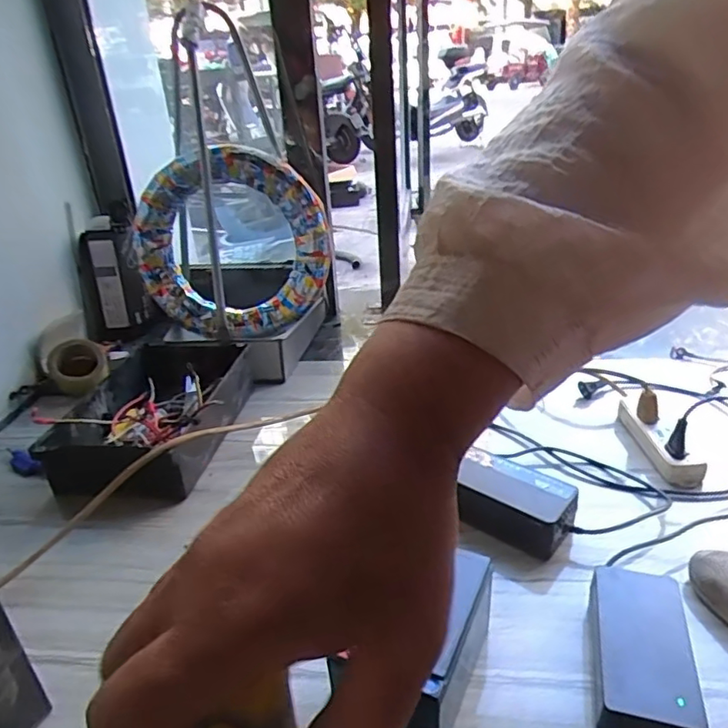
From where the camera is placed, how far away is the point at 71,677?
0.585 metres

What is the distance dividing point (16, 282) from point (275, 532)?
50.46 inches

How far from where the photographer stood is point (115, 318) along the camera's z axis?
51.32 inches

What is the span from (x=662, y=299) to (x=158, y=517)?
72.7 centimetres

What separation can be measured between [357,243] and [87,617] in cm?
223.3

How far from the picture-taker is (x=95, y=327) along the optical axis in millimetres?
1335

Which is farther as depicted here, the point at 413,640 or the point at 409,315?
the point at 409,315

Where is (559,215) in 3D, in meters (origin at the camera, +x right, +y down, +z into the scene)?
(0.068, -0.051, 0.200)

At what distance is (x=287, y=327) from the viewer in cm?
115.0

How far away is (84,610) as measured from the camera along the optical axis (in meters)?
0.657

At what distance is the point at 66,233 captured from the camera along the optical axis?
3.978 ft

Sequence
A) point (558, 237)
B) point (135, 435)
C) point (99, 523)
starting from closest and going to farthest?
point (558, 237) < point (99, 523) < point (135, 435)

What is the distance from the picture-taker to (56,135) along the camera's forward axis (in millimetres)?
1116

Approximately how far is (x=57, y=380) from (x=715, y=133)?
1.137 meters

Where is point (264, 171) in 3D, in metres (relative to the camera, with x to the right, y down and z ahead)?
(-0.184, -0.356, 1.068)

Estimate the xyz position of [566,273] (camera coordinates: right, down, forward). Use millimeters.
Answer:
(71, -32, 203)

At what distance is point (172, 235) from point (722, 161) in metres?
1.086

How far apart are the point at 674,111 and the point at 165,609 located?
244 mm

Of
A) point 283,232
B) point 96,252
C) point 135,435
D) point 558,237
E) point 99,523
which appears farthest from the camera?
point 283,232

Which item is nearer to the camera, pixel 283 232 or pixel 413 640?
pixel 413 640

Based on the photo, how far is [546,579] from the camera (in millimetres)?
653

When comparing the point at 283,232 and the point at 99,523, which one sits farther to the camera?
the point at 283,232

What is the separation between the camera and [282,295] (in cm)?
114.5
